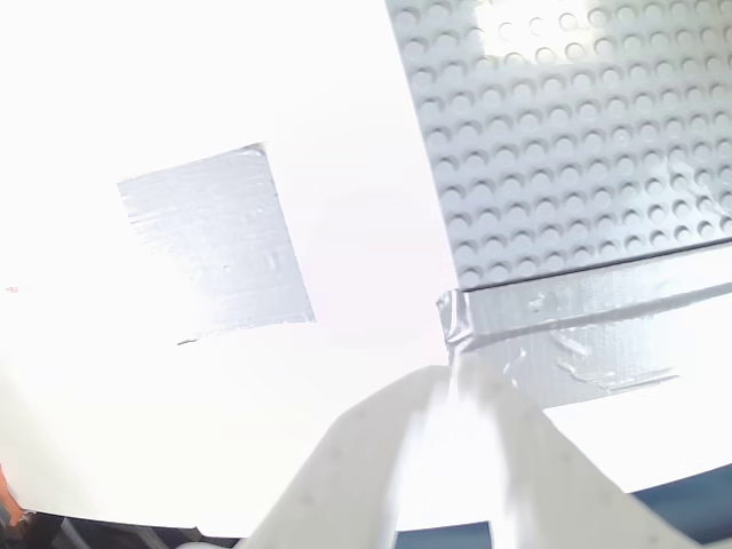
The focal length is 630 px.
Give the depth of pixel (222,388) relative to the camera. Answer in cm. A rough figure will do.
It's 20 cm away.
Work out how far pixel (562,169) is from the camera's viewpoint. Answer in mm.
It's about 160 mm away.
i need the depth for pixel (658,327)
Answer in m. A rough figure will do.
The camera is 0.18 m from pixel (658,327).
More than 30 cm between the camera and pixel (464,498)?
no
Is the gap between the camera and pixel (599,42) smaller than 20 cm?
yes
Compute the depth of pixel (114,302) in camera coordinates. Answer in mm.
Close to 194 mm.
